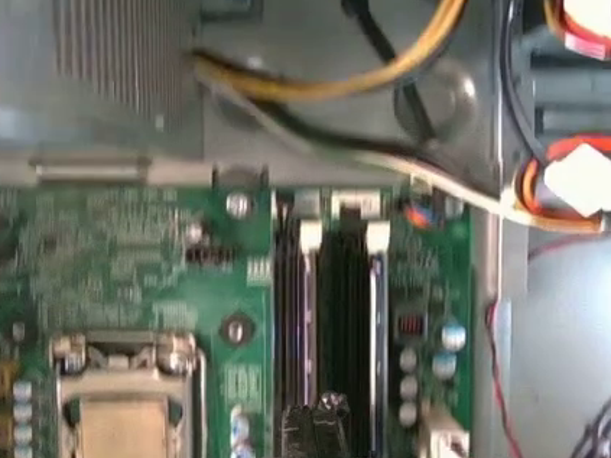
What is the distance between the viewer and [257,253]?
19.8cm

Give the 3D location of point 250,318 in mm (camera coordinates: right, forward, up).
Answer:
(-19, 200, -31)

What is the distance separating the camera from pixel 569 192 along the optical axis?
138mm

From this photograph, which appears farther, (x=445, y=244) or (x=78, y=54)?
(x=445, y=244)

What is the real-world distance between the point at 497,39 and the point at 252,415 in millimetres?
159

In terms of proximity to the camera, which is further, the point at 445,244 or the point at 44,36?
the point at 445,244

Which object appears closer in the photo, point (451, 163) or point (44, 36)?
point (44, 36)

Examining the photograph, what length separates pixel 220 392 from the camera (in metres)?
0.20

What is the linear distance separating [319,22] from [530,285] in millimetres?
124

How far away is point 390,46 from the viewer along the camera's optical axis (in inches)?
7.98

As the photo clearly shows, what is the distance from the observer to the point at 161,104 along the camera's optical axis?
134 mm

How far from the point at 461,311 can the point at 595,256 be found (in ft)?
0.20

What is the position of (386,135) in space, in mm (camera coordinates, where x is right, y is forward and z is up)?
(29, 207, 34)

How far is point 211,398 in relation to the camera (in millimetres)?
201

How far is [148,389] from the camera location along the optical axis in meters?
0.20

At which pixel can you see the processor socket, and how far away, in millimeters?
(122, 429), 195 millimeters

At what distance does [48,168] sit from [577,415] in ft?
0.71

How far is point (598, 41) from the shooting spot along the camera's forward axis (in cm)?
13.9
